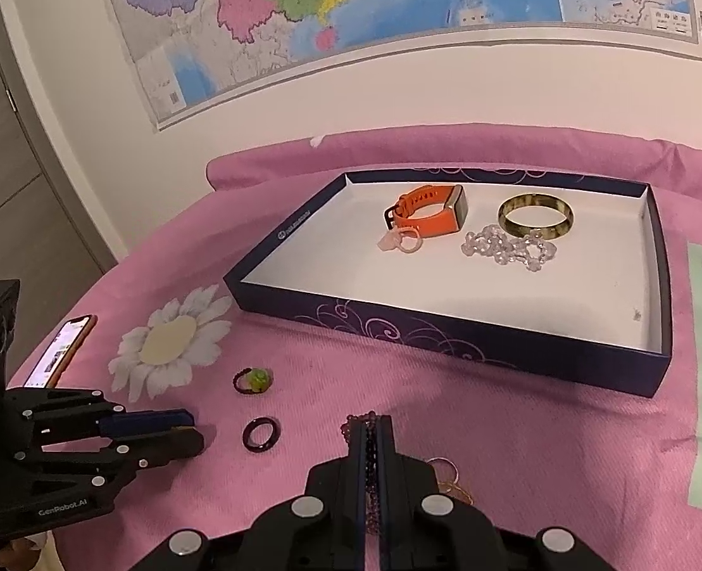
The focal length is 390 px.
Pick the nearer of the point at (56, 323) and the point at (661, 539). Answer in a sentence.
Of the point at (56, 323) and the point at (661, 539), the shallower in depth is the point at (661, 539).
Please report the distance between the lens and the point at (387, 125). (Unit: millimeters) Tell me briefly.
The depth of the point at (387, 125) is 458 mm.
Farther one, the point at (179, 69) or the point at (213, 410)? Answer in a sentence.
Given the point at (179, 69) and the point at (213, 410), the farther one from the lens is the point at (179, 69).
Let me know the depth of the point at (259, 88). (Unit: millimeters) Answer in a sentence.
From where the picture was taken, the point at (259, 88) is about 527 mm away.
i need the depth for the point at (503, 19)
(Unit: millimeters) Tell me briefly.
The depth of the point at (503, 19) is 296 mm.
